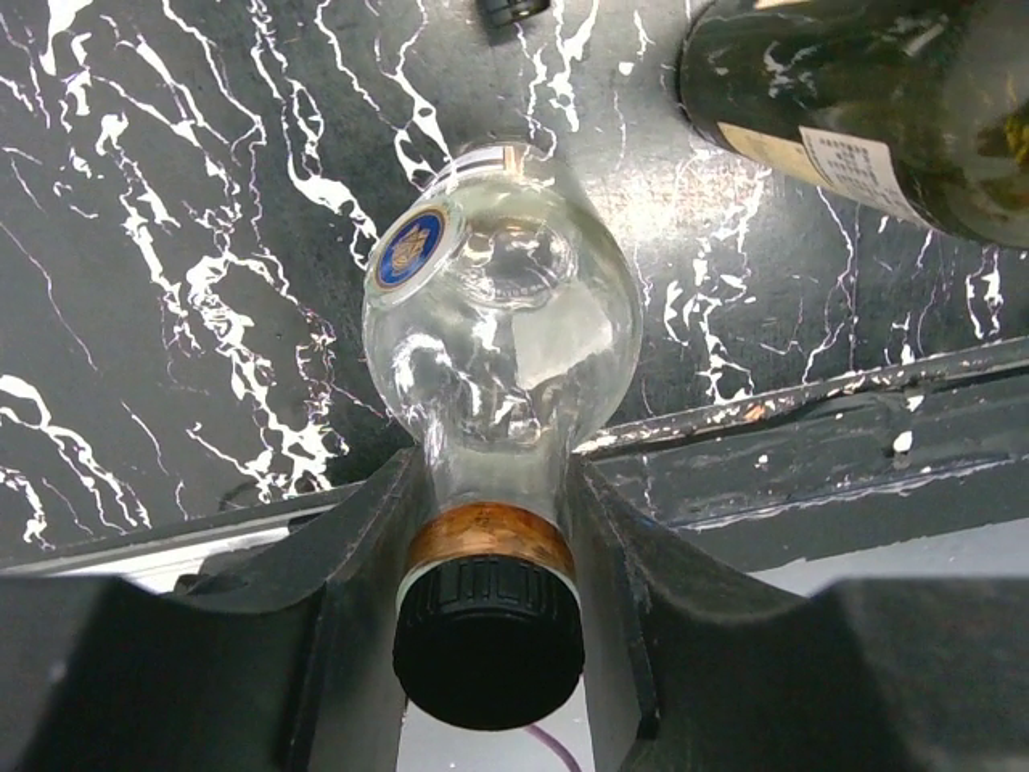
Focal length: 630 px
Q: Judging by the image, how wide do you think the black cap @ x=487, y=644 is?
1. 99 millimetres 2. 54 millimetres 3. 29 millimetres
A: 3
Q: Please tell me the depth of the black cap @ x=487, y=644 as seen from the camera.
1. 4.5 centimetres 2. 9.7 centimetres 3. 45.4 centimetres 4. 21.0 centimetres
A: 2
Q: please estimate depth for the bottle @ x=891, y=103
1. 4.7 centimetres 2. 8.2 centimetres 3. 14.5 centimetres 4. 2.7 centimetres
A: 3
